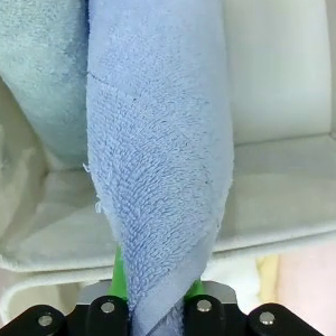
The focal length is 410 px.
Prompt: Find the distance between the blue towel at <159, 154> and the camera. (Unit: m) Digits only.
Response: 0.126

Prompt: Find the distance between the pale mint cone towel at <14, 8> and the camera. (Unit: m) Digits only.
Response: 0.163

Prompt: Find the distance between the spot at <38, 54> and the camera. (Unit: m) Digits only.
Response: 0.196

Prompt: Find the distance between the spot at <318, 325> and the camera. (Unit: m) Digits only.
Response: 0.340

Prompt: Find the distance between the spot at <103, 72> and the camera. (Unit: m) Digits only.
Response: 0.146

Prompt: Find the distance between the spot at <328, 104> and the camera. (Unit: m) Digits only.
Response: 0.331

